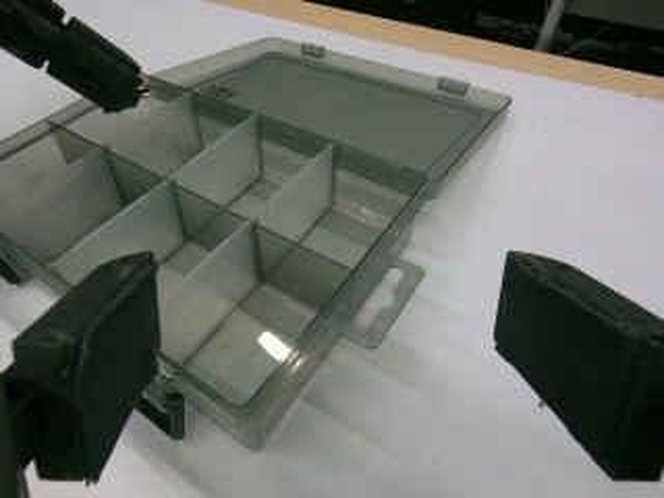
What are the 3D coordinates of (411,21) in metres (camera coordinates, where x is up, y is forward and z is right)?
(0.928, 1.873, 0.321)

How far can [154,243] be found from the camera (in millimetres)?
206

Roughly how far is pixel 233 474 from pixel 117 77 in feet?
0.611

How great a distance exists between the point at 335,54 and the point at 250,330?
254 millimetres

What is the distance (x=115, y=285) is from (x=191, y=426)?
10.9cm

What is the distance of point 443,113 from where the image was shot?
310 millimetres

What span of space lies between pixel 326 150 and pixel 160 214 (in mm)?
83

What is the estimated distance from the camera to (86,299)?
69mm

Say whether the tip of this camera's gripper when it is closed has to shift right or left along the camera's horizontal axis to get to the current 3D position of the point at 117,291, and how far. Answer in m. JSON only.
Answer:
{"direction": "left", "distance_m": 0.034}

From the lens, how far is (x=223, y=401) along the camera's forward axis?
0.130m

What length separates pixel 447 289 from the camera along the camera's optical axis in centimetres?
21.2

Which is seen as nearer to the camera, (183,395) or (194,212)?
(183,395)

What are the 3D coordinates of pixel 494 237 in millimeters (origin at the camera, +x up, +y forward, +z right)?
(6, 235, 81)

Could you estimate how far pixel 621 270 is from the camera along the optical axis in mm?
222

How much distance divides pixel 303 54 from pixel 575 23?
5.657 ft

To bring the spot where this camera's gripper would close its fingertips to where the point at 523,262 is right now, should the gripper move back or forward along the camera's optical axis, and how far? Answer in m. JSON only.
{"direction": "back", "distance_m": 0.020}

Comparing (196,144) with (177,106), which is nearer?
(177,106)

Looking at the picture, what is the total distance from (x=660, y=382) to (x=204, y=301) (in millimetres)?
144

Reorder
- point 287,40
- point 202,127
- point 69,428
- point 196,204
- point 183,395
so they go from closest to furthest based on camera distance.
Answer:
point 69,428 < point 183,395 < point 196,204 < point 202,127 < point 287,40

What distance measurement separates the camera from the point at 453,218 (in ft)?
0.800

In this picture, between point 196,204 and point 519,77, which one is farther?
point 519,77

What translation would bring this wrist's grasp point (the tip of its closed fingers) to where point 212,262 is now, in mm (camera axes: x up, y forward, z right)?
(3, 56, -44)

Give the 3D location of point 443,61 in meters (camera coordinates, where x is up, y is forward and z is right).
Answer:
(0.148, 0.363, 0.086)

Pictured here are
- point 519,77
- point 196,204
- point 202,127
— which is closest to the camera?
point 196,204

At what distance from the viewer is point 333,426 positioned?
0.168 metres

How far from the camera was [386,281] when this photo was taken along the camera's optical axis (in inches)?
7.03

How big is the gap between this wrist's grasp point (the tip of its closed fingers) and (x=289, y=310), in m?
0.091
